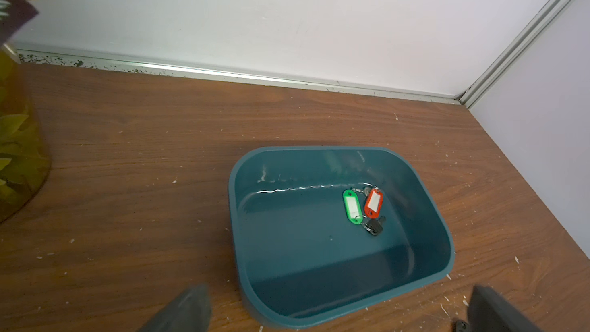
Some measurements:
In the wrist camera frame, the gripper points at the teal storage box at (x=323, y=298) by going down.
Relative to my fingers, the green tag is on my right.
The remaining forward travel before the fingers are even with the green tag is 22.9 cm.
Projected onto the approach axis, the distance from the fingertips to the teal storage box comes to 12.2 cm.
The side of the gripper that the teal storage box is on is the left.
